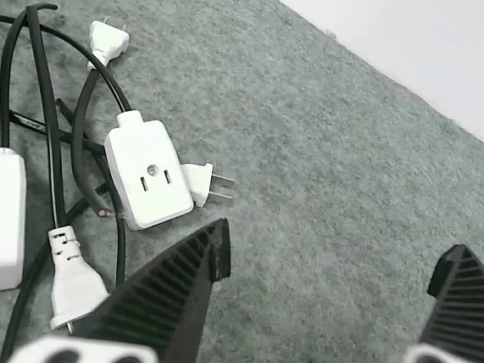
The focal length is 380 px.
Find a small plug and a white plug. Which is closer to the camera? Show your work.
Small plug: at (199, 176), depth ~ 22.1 cm
White plug: at (3, 167), depth ~ 16.1 cm
Compare the depths: 16.1 < 22.1
Answer: white plug
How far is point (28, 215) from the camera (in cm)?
17.3
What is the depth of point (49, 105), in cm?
18.9
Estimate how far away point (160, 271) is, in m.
0.097
